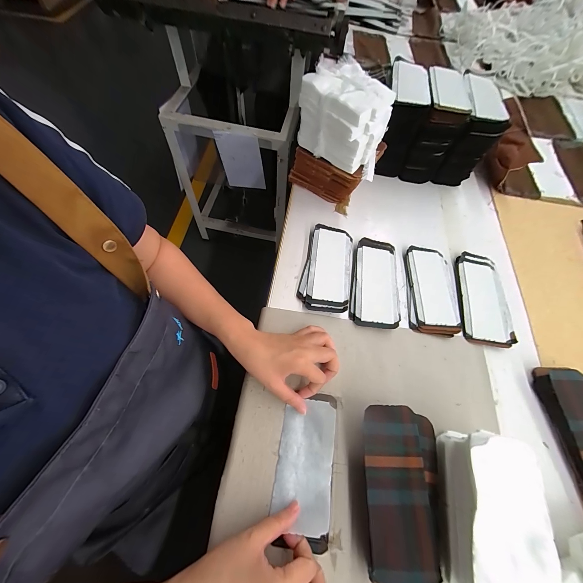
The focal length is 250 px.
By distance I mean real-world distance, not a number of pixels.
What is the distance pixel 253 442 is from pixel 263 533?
0.089 meters

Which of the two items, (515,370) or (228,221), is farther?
(228,221)

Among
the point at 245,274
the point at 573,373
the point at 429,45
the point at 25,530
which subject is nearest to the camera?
the point at 25,530

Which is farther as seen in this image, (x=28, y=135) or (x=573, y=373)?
(x=573, y=373)

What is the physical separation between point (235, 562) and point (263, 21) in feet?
3.254

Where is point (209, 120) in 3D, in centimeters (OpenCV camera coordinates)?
(-25.2, -52.7, 77.8)

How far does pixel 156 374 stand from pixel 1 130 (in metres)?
0.215

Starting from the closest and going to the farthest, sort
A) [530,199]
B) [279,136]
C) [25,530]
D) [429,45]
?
1. [25,530]
2. [530,199]
3. [279,136]
4. [429,45]

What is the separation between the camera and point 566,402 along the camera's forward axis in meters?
0.359

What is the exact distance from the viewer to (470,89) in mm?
515

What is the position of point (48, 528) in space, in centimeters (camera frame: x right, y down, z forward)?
(-16.6, 16.1, 17.2)

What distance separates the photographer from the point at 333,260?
1.487ft

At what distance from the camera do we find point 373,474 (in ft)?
0.972

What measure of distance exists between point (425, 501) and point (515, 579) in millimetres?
81

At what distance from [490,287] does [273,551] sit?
51.5cm

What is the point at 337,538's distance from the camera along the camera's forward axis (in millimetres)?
295

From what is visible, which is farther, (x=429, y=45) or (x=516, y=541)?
(x=429, y=45)

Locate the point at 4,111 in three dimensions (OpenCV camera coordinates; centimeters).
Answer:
(-18.2, -11.4, 16.0)

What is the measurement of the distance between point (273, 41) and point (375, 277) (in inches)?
27.49

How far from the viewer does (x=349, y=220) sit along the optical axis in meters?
0.516

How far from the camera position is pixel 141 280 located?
0.817ft

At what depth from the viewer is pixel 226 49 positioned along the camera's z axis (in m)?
0.698

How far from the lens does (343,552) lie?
28.9 centimetres
